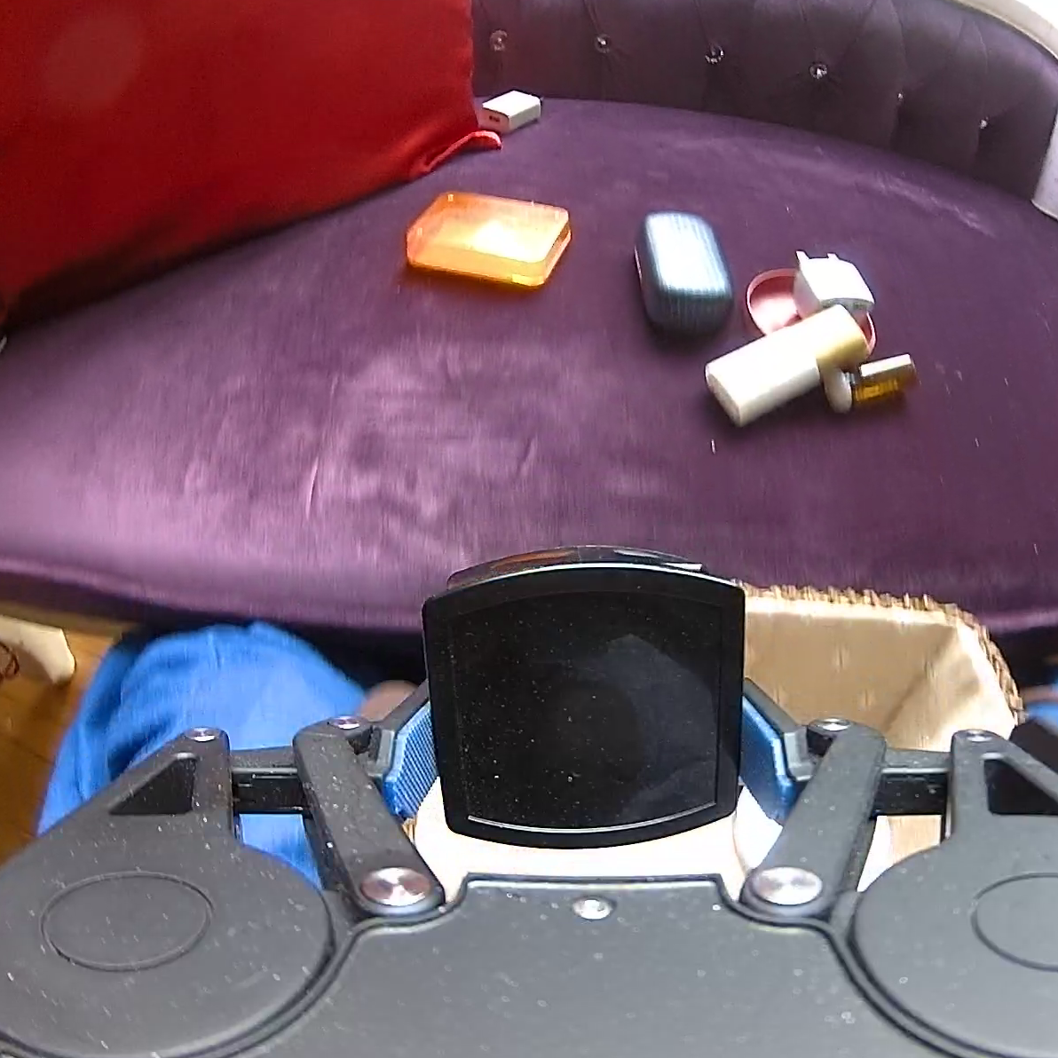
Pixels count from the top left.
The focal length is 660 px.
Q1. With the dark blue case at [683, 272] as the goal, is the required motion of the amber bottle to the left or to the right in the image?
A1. left

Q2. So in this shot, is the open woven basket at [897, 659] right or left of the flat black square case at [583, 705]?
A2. right

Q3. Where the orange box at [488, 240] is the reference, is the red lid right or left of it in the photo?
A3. right

